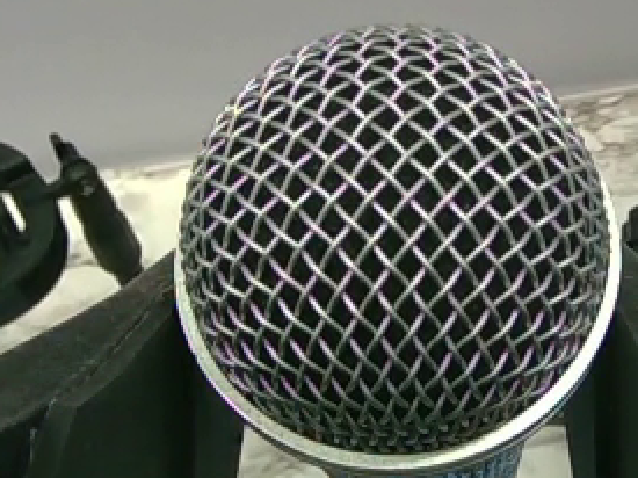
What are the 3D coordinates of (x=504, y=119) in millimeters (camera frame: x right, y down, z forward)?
(20, -13, 95)

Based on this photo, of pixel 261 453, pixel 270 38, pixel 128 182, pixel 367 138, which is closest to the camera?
pixel 367 138

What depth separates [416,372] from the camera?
94mm

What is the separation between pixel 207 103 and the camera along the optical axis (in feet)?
2.29

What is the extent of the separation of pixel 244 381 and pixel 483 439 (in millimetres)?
26

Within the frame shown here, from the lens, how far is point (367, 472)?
10.1cm

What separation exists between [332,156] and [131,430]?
0.03m

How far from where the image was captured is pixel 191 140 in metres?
0.73

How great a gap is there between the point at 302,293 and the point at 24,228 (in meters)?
0.39

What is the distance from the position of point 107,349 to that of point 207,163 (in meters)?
0.02

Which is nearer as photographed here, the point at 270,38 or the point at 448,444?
the point at 448,444

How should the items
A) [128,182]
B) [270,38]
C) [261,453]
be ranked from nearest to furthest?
[261,453] → [270,38] → [128,182]

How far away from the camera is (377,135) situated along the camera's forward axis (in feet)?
0.30

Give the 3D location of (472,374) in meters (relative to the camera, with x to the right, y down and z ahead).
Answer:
(0.016, 0.014, 0.095)

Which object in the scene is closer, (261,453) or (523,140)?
(523,140)

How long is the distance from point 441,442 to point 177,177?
0.64m

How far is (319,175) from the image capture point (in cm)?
9.4

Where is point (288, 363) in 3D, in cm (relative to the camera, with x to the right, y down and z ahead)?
(-0.3, 1.2, 9.7)

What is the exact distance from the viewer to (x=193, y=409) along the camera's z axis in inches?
4.70

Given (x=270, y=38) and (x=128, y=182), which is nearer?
(x=270, y=38)

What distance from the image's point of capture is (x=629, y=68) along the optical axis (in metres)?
0.71

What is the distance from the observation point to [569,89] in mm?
716
